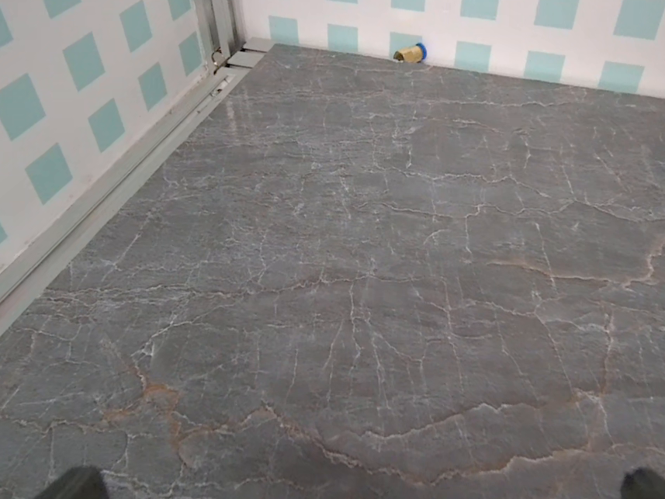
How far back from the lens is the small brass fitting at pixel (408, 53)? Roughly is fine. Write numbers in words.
Four hundred thirty-three millimetres
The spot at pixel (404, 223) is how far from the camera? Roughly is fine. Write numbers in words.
Two hundred ninety-one millimetres
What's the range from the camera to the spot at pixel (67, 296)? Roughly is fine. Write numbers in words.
Two hundred sixty-eight millimetres
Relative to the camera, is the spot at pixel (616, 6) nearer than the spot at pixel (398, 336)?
No
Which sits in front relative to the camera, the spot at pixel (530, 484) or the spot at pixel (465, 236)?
The spot at pixel (530, 484)
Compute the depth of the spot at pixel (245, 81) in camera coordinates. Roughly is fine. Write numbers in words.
Four hundred six millimetres
